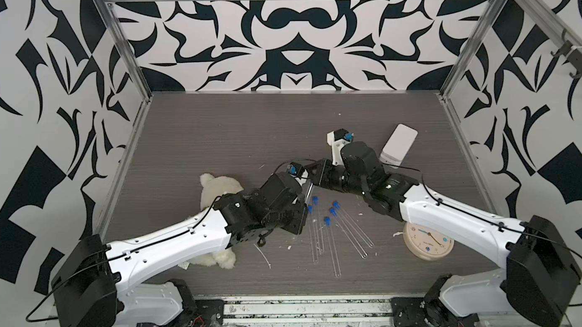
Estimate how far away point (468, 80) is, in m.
1.149
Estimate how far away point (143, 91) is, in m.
1.229
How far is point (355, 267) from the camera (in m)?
0.832
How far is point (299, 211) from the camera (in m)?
0.684
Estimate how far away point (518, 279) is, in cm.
43.1
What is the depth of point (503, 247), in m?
0.447
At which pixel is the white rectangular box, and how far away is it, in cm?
(401, 139), 103.6 cm
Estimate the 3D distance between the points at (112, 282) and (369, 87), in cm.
108.5
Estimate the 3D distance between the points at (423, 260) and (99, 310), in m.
0.749
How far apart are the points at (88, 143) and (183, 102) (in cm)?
39.7
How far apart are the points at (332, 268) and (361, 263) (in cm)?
7.9
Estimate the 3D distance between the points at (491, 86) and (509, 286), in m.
0.757
